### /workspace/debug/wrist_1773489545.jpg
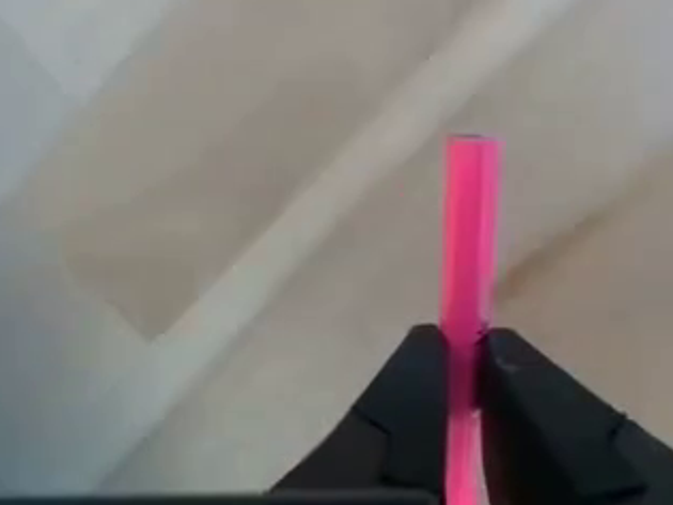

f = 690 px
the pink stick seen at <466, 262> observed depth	99 mm
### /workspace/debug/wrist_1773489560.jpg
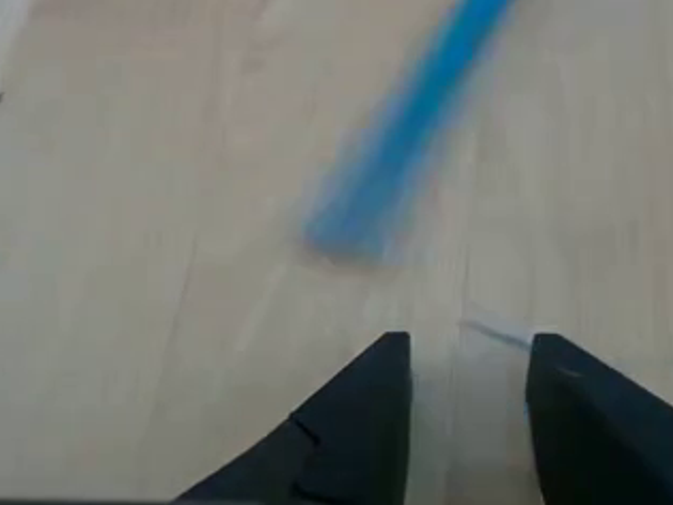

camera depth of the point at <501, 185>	117 mm
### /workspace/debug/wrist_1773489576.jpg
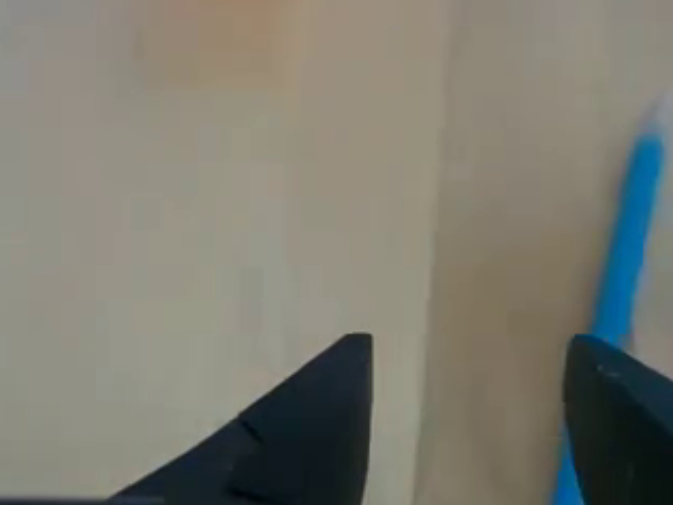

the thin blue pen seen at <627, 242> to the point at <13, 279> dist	143 mm
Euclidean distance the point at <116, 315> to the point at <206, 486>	107 mm
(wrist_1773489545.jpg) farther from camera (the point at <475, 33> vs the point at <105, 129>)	the point at <105, 129>
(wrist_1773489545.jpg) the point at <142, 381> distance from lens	161 mm
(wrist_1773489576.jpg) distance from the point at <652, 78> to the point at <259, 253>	114 mm
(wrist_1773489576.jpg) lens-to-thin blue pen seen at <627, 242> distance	157 mm
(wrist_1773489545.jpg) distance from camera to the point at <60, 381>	166 mm
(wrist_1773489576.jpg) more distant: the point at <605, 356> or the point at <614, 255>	the point at <614, 255>
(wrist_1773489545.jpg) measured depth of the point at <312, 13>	140 mm
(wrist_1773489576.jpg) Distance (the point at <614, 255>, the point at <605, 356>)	73 mm
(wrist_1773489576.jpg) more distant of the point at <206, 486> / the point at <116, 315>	the point at <116, 315>
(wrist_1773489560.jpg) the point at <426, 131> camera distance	123 mm
